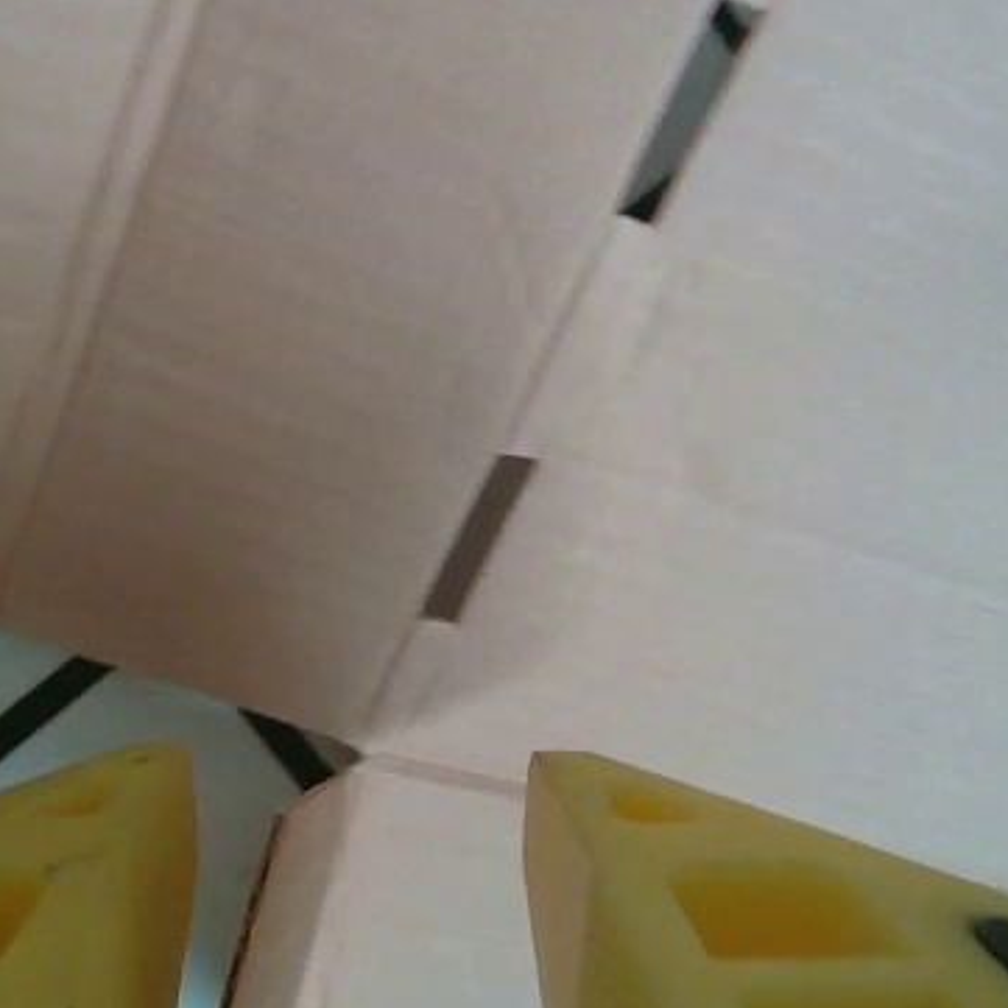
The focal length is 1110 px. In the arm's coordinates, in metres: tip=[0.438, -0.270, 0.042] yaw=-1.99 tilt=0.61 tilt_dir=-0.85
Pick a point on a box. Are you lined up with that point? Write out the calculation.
Box: at (79, 233)
Spot straight below the gripper: (289, 735)
Error right in the image ≈ -0.024 m
Error up in the image ≈ 0.049 m
Image right, in the arm's axes = (cos(yaw), sin(yaw)) = (cos(-1.99), sin(-1.99)) = (-0.407, -0.913)
Image up, in the arm's axes = (-sin(yaw), cos(yaw)) = (0.913, -0.407)
Move = error right · image right + error up · image up = -0.024 · (-0.407, -0.913) + 0.049 · (0.913, -0.407) = (0.055, 0.002) m
Target = tip + move = (0.438, -0.270) + (0.055, 0.002) = (0.493, -0.268) m
Distance to move = √(0.055² + 0.002²) = 0.055 m
Lined up (within 0.02 m)? 0.055 ≥ 0.02, so no
